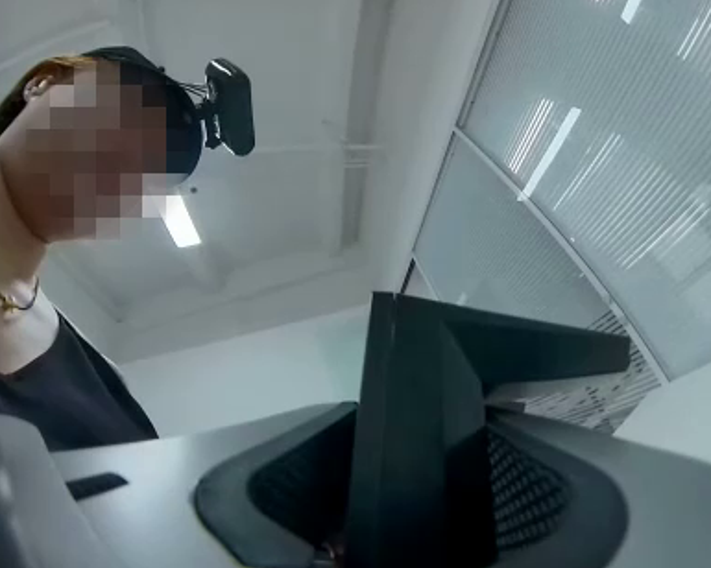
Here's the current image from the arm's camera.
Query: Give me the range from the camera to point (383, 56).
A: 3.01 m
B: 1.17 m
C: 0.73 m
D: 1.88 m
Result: D
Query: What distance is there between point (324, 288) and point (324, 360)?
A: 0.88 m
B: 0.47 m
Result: A
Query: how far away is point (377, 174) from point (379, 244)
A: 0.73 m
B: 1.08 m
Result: A
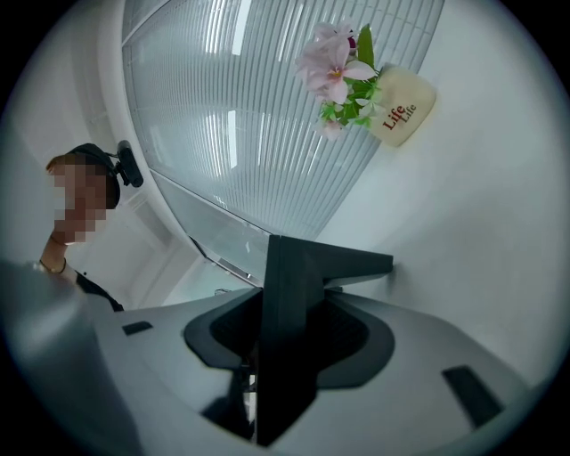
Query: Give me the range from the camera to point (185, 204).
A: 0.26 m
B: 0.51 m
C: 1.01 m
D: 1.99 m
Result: C
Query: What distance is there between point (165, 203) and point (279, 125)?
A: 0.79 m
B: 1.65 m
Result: B
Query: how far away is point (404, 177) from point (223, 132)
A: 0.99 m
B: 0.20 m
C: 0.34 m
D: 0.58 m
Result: D
